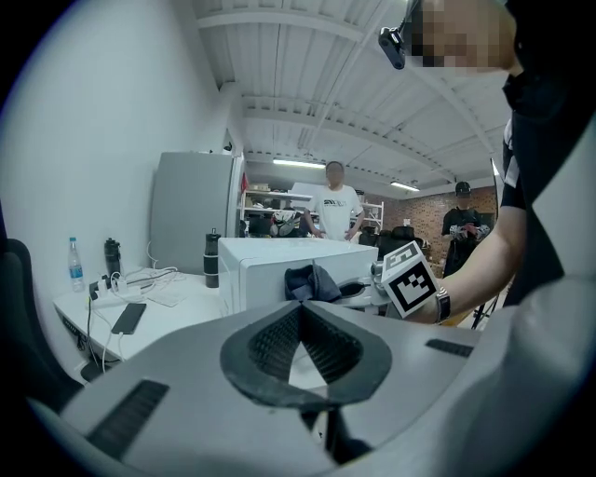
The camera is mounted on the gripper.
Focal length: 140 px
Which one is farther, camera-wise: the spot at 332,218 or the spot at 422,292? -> The spot at 332,218
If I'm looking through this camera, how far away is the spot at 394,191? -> 437 centimeters
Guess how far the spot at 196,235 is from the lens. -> 74 centimeters
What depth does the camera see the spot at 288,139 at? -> 272 centimeters
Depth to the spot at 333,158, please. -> 344 centimeters
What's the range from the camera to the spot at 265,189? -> 330 centimeters
